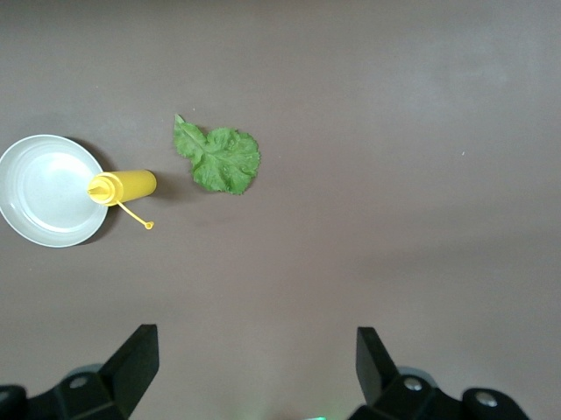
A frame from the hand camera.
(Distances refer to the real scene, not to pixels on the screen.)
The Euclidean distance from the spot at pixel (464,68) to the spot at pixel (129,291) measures 727 mm.
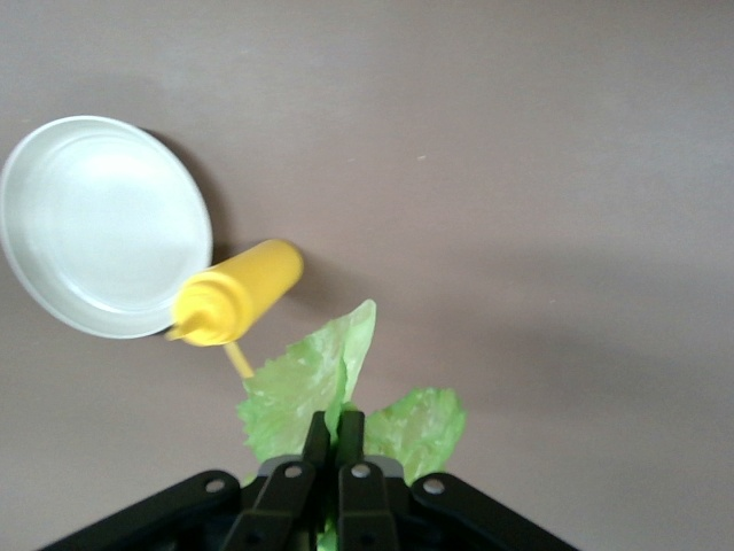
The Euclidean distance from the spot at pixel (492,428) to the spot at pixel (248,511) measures 371 mm.
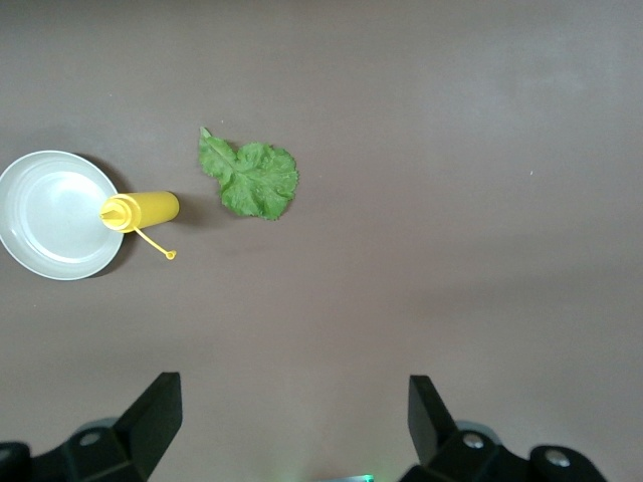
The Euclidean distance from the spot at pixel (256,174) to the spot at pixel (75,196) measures 282 mm.
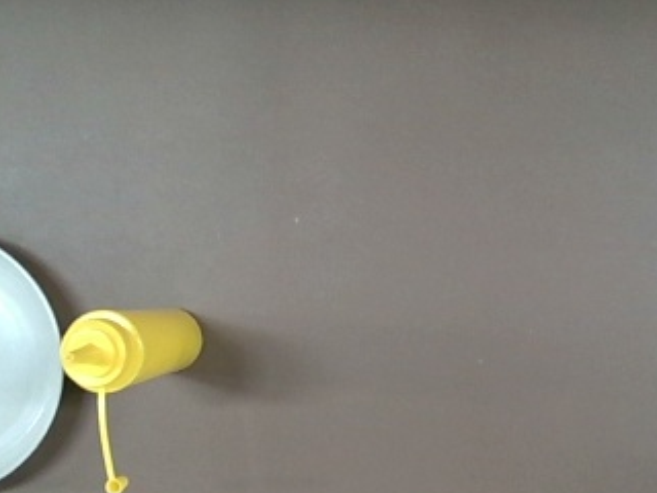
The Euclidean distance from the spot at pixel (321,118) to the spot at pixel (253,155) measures 56 mm.
